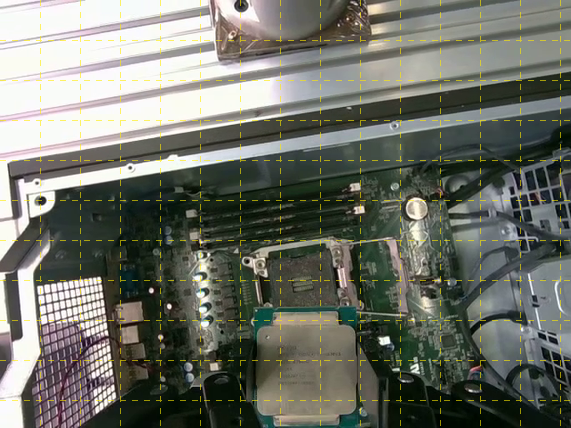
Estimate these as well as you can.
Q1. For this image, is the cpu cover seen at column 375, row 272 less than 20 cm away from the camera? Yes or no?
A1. No.

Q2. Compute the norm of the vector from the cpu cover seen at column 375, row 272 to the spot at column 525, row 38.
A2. About 28.1 cm.

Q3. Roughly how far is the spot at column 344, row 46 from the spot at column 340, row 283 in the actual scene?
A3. About 23.9 cm.

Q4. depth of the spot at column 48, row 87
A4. About 36.5 cm.

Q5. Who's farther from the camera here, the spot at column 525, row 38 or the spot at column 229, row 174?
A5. The spot at column 525, row 38.

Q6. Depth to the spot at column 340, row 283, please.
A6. About 31.6 cm.

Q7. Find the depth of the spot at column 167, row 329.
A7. About 32.1 cm.

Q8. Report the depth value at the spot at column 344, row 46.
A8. About 36.2 cm.

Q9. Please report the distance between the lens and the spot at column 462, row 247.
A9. About 33.6 cm.

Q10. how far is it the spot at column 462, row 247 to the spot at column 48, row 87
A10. About 44.8 cm.

